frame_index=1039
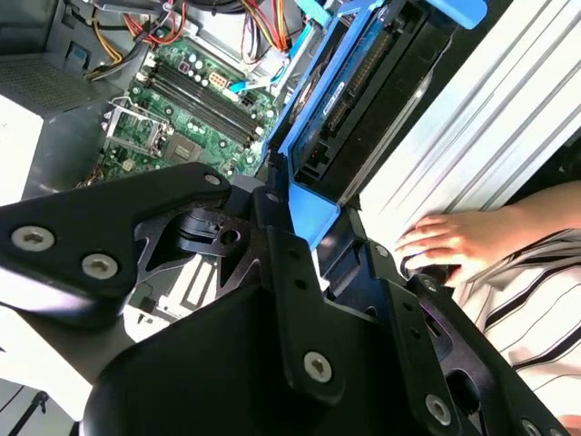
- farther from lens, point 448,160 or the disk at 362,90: point 448,160
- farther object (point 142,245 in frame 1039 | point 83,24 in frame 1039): point 83,24 in frame 1039
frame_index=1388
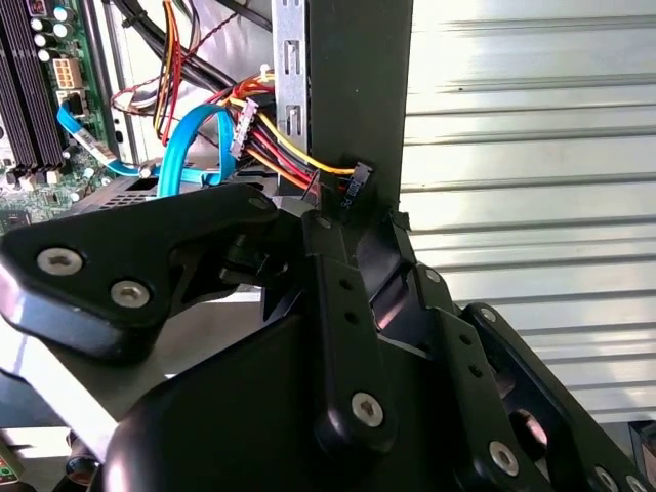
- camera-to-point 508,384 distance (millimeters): 106
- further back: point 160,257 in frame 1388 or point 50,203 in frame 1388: point 50,203 in frame 1388
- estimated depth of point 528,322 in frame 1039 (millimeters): 561
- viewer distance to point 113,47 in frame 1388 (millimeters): 290
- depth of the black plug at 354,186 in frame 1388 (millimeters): 155
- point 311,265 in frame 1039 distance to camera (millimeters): 89
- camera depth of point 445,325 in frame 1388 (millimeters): 98
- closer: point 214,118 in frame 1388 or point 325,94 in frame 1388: point 325,94 in frame 1388
